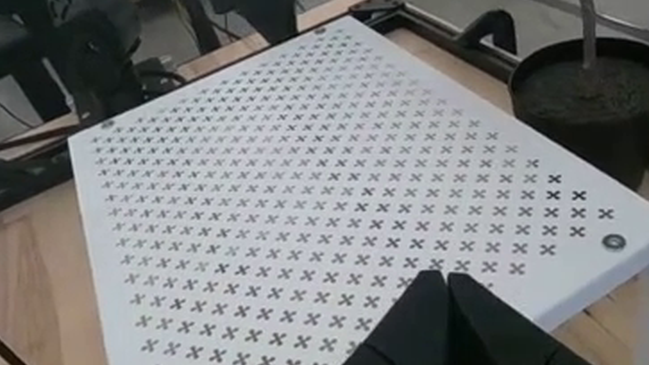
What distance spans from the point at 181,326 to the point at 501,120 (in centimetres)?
18.9

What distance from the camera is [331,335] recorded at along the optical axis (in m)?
0.230

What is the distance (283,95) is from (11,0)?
0.820 meters

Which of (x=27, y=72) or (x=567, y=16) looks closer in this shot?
(x=27, y=72)

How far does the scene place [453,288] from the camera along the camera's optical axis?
92mm

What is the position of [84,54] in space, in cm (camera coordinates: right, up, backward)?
(-25.1, 13.5, -65.2)

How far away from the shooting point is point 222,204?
0.319m

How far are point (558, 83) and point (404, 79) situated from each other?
145 millimetres

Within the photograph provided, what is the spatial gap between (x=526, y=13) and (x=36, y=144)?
2512 mm

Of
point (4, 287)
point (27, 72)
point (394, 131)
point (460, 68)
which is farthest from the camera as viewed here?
point (27, 72)

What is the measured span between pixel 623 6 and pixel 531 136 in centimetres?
270.2

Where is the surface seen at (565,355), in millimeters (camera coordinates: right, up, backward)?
(29, -21, -67)

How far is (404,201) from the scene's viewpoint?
0.914 ft

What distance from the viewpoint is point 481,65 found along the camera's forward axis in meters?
0.643

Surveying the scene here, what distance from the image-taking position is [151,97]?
2.320ft

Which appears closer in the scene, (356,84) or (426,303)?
(426,303)

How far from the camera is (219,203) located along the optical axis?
1.049ft

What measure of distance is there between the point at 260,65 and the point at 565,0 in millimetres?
2707

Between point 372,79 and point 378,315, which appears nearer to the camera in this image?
point 378,315

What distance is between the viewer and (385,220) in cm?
27.2

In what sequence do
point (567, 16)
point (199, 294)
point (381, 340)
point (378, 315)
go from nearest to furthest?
1. point (381, 340)
2. point (378, 315)
3. point (199, 294)
4. point (567, 16)

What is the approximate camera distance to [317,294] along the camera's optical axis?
24.8 centimetres

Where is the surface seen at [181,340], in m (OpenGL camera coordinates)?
(-0.059, -0.067, -0.251)
